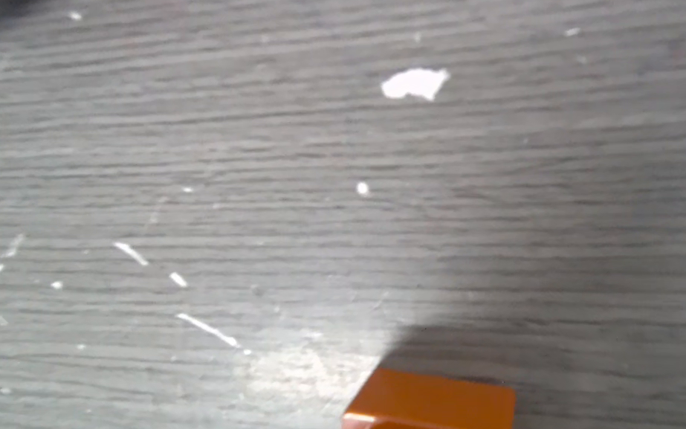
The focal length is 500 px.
From the viewpoint of this shot, is the point at [428, 68] under 20 centimeters away?
[1] No
[2] Yes
Answer:
2
Camera-to-point at [492, 206] range?
[1] 2.1 centimeters
[2] 4.5 centimeters
[3] 9.4 centimeters
Answer:
3
For the point at [319, 205] and the point at [101, 212], whose distance to the camera is larger?
[1] the point at [101, 212]
[2] the point at [319, 205]
Answer:
1
How far is the point at [492, 206] located from the point at [319, 205]?
[1] 5.5 centimeters
[2] 3.7 centimeters
[3] 8.3 centimeters
[4] 2.4 centimeters
Answer:
2
Give me the direct distance from the point at [152, 18] to the point at [428, 68].
[1] 4.2 centimeters
[2] 8.7 centimeters
[3] 6.1 centimeters
[4] 2.9 centimeters
Answer:
3
How far does the point at [101, 212] sit from the point at [27, 100]?
[1] 1.3 centimeters
[2] 2.9 centimeters
[3] 6.4 centimeters
[4] 13.9 centimeters
Answer:
2
depth of the point at [152, 18]
[1] 7.6 centimeters
[2] 11.8 centimeters
Answer:
2
Looking at this photo, what's the depth of the point at [27, 100]?
[1] 13.6 centimeters
[2] 28.8 centimeters
[3] 61.4 centimeters
Answer:
1
